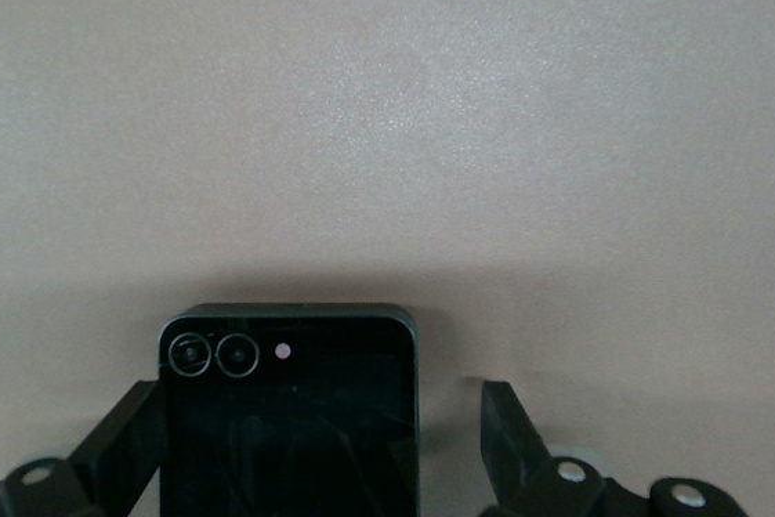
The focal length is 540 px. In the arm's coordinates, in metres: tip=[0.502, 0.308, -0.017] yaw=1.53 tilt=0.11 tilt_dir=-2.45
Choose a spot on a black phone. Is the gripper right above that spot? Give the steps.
Black phone: pixel (293, 398)
Going straight down, the gripper lands at: (324, 393)
Offset right in the image ≈ -0.005 m
Offset up in the image ≈ 0.008 m
Image right, in the arm's axes = (cos(yaw), sin(yaw)) = (cos(1.53), sin(1.53)) = (0.041, 0.999)
Image up, in the arm's axes = (-sin(yaw), cos(yaw)) = (-0.999, 0.041)
Move = offset right × image right + offset up × image up = -0.005 × (0.041, 0.999) + 0.008 × (-0.999, 0.041) = (-0.008, -0.005) m
New position = tip + move = (0.502, 0.308) + (-0.008, -0.005) = (0.494, 0.303) m
Length of the move = √((-0.008)² + (-0.005)²) = 0.009 m
Lined up (within 0.02 m)? 0.009 < 0.02, so yes
